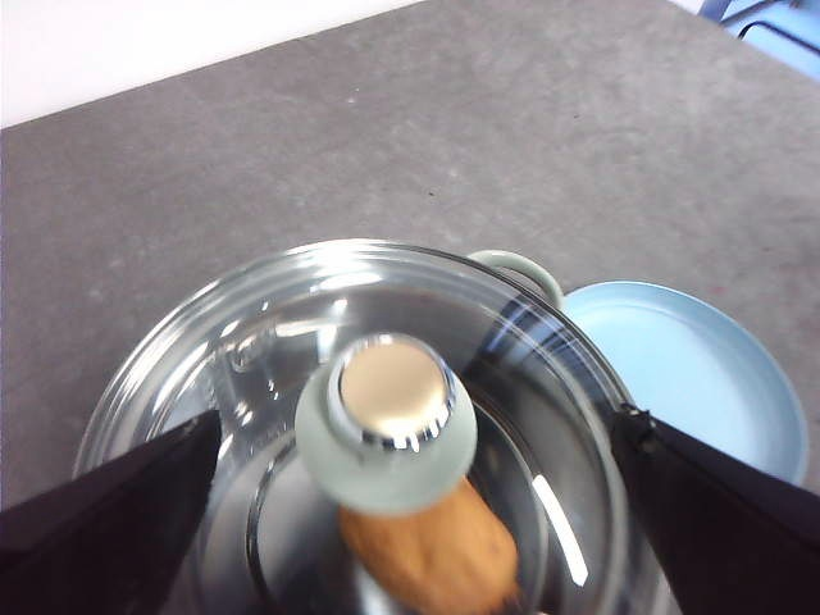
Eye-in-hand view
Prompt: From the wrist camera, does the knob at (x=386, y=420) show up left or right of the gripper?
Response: left

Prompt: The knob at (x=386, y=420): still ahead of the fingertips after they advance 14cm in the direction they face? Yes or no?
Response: no

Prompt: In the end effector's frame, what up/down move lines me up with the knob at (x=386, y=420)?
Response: 3.7cm down

